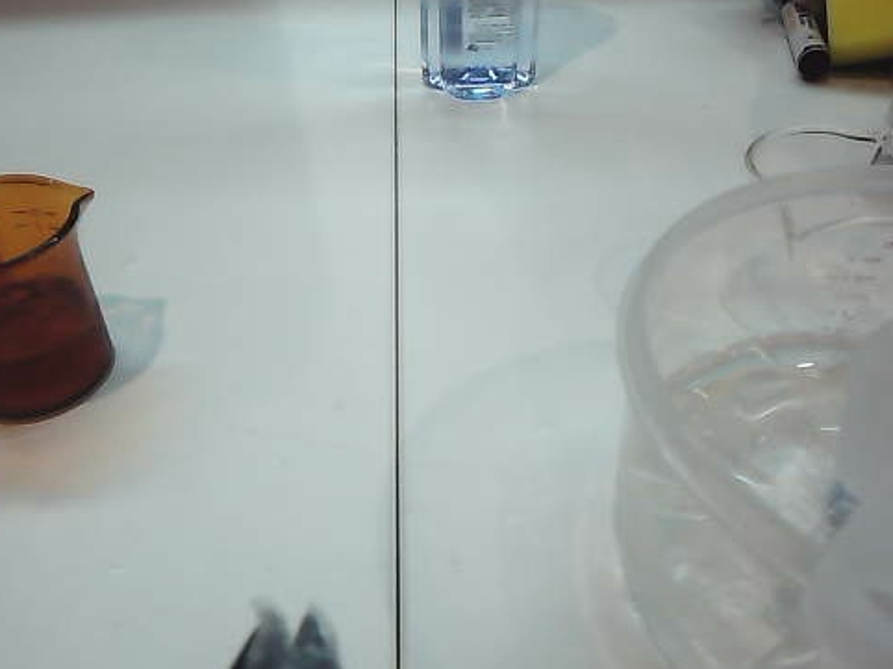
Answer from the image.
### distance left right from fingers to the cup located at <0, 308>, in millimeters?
105 millimeters to the left

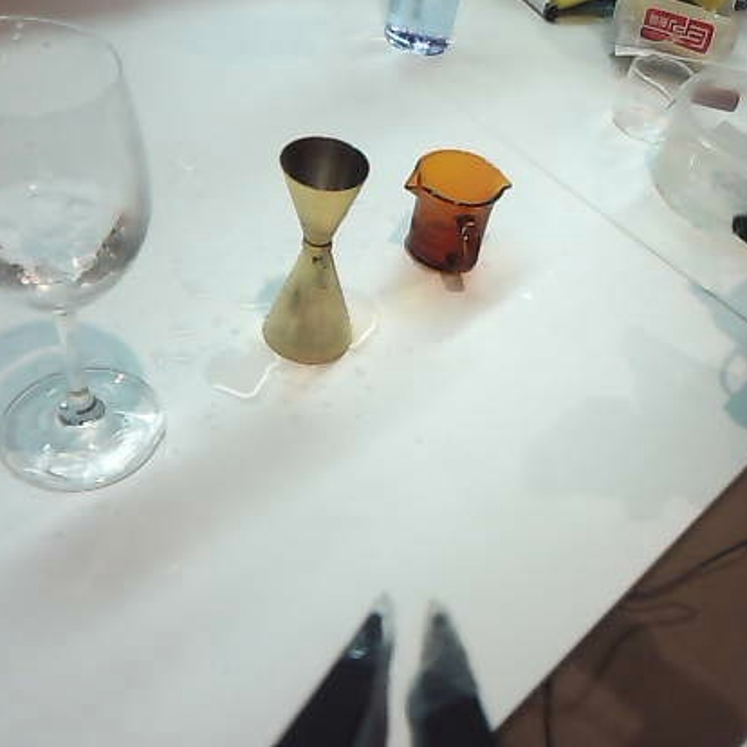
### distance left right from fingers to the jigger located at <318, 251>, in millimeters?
83 millimeters to the left

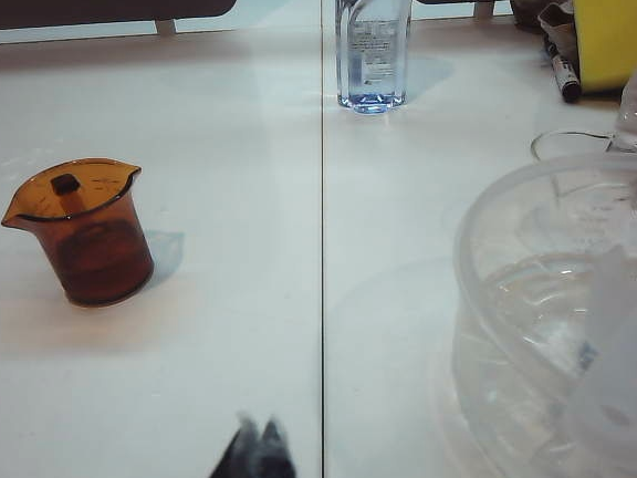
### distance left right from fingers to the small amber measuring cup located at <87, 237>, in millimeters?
105 millimeters to the left

